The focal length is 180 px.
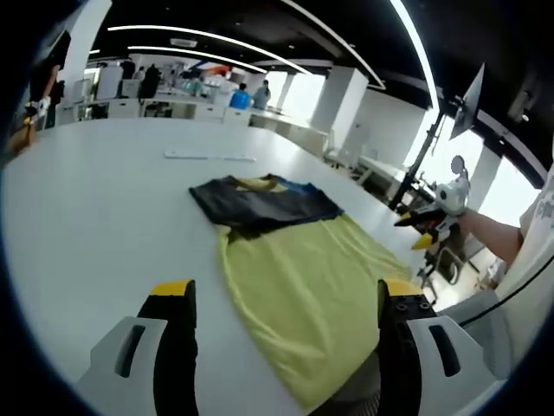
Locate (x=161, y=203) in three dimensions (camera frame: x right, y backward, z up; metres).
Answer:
(-0.214, -0.267, 0.004)

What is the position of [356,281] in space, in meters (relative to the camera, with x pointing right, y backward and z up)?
(0.119, -0.273, -0.126)

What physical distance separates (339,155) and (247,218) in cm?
362.3

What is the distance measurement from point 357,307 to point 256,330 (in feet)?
0.525

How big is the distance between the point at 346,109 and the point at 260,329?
15.040ft

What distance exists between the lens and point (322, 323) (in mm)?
191

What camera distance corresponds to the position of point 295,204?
412 mm

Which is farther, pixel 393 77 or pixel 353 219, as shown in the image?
pixel 393 77

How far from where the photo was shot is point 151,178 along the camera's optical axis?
310mm

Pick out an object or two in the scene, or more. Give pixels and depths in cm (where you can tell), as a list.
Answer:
- yellow garment (303, 295): 22.0 cm
- thin white strip (209, 157): 49.2 cm
- white table (95, 225)

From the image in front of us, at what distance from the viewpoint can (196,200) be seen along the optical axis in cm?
31.1

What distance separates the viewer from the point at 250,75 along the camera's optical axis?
5454mm

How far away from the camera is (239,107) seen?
2.288 meters

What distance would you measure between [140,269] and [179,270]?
2.06 inches

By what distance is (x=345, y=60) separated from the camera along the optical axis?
3.122 meters

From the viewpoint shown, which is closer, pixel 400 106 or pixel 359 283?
pixel 359 283

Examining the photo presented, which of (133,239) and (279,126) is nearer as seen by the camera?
(133,239)

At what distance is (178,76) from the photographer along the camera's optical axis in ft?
13.469
